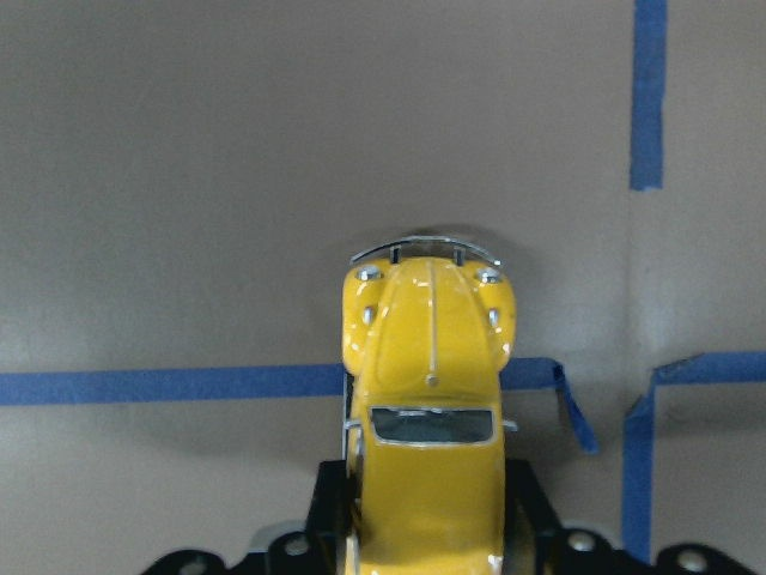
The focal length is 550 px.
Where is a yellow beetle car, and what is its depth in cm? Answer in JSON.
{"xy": [429, 306], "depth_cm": 14.5}
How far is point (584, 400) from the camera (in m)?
0.18
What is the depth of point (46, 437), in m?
0.17
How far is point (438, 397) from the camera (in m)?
0.14
